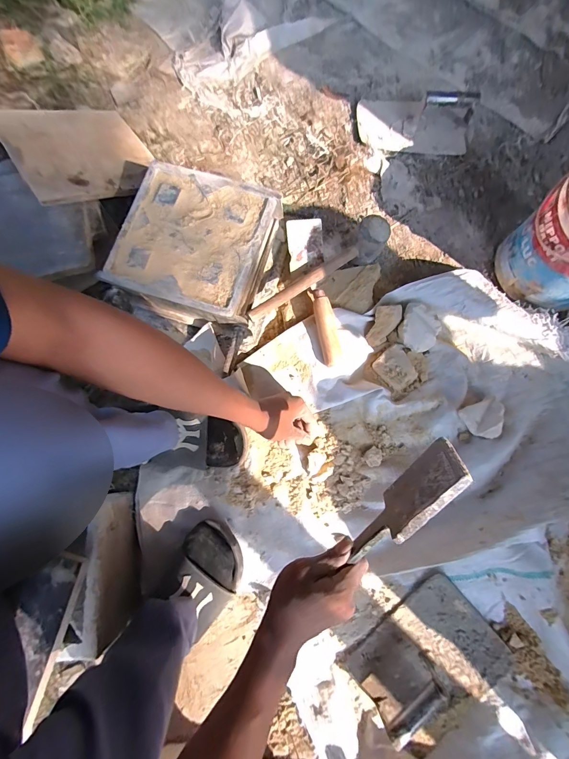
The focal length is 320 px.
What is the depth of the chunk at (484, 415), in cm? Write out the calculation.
Edge pixels: (458, 414), (504, 414)
True span across the line of sight ≈ 7.9 cm
Apparent span = 504 − 458 = 46 px
Distance = focal length × true span / apparent span = 320 × 7.9 / 46 = 55.0 cm
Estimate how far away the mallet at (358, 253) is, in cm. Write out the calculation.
Edge pixels: (252, 320), (380, 216)
True span across the line of sight ≈ 29.7 cm
Apparent span = √((380 − 252)² + (320 − 216)²) = 165 px
Distance = focal length × true span / apparent span = 320 × 29.7 / 165 = 57.6 cm
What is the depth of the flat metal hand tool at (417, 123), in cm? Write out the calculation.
Edge pixels: (355, 120), (470, 120)
True span across the line of sight ≈ 23.8 cm
Apparent span = 470 − 355 = 115 px
Distance = focal length × true span / apparent span = 320 × 23.8 / 115 = 66.2 cm
